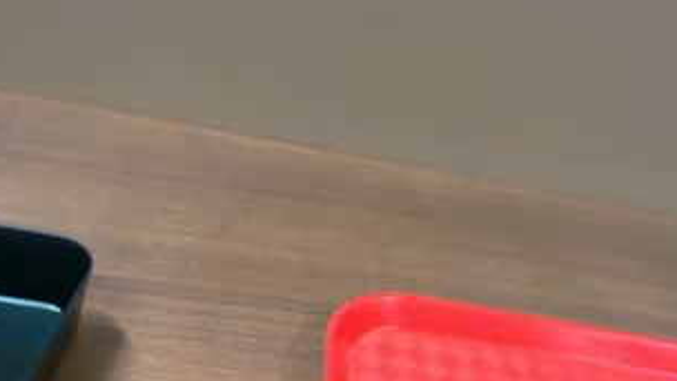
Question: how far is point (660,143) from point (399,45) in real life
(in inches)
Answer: 9 inches or so.

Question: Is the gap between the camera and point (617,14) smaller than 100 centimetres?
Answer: Yes

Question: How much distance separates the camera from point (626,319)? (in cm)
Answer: I'd estimate 47 centimetres.

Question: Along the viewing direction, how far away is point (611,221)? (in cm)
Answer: The camera is 60 centimetres from point (611,221).

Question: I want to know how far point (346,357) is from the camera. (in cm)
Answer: 38 centimetres, roughly.

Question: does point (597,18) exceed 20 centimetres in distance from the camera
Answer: Yes

